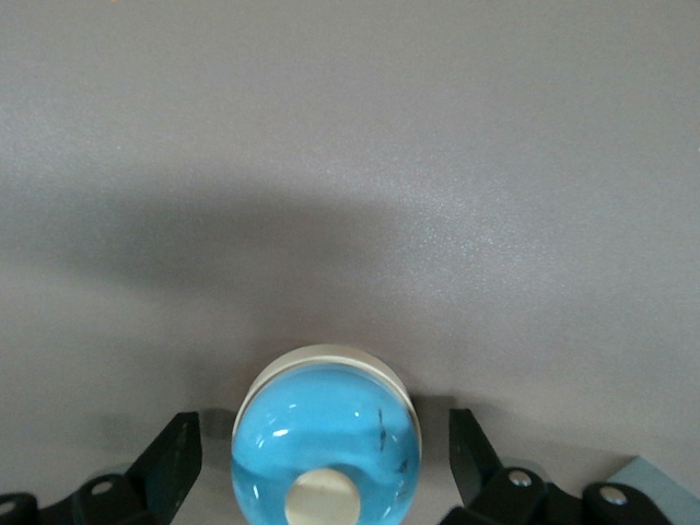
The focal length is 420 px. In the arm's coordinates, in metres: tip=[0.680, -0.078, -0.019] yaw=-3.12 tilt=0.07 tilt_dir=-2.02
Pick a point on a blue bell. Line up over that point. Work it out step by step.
Blue bell: at (326, 446)
Spot straight below the gripper: (324, 418)
Gap right in the image ≈ 0.001 m
Gap up in the image ≈ 0.011 m (measured in the arm's xy plane; from this camera angle, the point appears below the landing spot)
Image right, in the arm's axes = (cos(yaw), sin(yaw)) = (cos(-3.12), sin(-3.12)) = (-1.000, -0.022)
Image up, in the arm's axes = (-sin(yaw), cos(yaw)) = (0.022, -1.000)
Move = gap right × image right + gap up × image up = 0.001 × (-1.000, -0.022) + 0.011 × (0.022, -1.000) = (-0.001, -0.011) m
New position = tip + move = (0.680, -0.078) + (-0.001, -0.011) = (0.679, -0.089) m
Length of the move = √((-0.001)² + (-0.011)²) = 0.011 m
Already lined up (within 0.02 m)? 0.011 < 0.02, so yes
